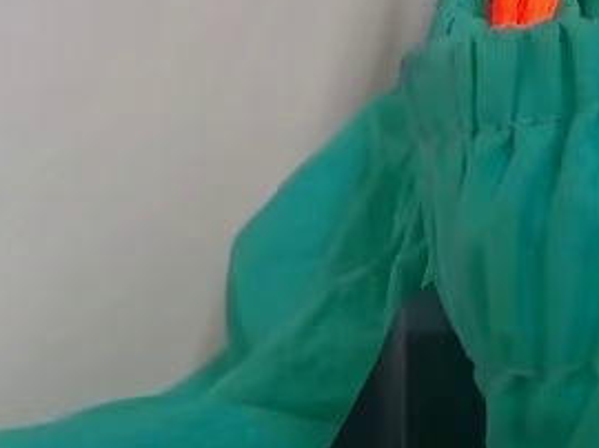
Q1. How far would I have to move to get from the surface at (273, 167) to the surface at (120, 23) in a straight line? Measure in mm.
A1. roughly 86 mm

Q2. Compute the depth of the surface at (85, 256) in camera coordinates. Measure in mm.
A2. roughly 257 mm

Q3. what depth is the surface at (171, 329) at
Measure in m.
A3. roughly 0.242 m

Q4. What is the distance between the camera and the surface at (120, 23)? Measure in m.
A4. roughly 0.315 m

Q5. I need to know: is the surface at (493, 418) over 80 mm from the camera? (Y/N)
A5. N

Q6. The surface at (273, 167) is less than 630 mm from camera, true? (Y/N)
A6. Y

